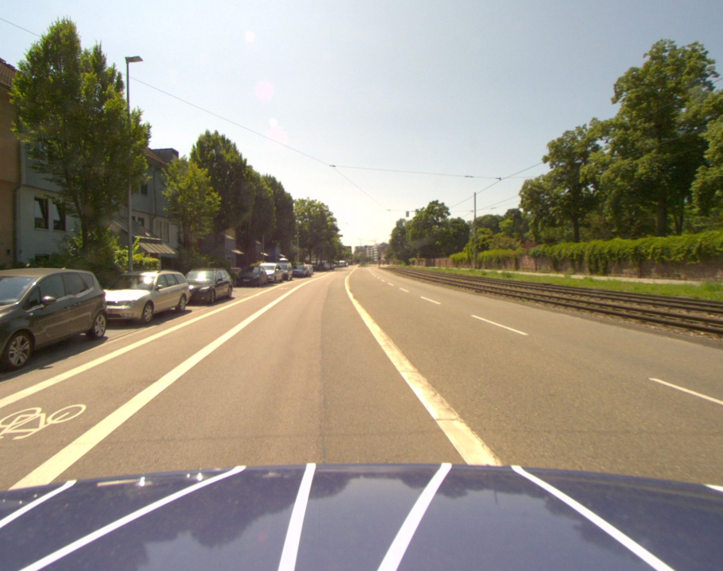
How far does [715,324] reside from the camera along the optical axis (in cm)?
1287

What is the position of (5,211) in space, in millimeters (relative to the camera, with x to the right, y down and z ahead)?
(-14959, -3046, 14808)

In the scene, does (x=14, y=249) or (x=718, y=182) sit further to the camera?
(x=718, y=182)

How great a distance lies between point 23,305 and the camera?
6.01m

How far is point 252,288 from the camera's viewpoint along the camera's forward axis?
2671cm

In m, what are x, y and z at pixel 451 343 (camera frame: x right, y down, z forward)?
(1.82, 1.21, 8.92)

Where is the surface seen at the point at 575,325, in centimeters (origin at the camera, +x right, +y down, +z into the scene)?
(585, 107, 1218)

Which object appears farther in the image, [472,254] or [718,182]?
[472,254]

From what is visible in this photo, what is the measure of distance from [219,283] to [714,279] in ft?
88.5

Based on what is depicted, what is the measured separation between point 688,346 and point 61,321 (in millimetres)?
12516

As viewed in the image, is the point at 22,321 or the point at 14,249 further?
the point at 14,249

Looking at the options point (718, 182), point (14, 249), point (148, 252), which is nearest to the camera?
point (14, 249)

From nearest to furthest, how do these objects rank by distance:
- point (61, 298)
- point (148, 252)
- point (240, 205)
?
point (61, 298)
point (148, 252)
point (240, 205)

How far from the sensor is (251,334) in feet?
31.0

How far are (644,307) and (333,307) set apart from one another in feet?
40.7

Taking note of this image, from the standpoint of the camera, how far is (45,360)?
703cm

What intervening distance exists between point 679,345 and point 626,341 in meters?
0.90

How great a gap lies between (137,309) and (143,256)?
907 centimetres

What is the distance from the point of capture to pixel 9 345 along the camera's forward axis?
563cm

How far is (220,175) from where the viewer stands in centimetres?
3077

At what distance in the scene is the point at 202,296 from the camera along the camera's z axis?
15699 mm

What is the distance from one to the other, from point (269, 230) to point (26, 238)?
91.9 ft

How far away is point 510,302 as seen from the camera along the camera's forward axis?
18764 mm
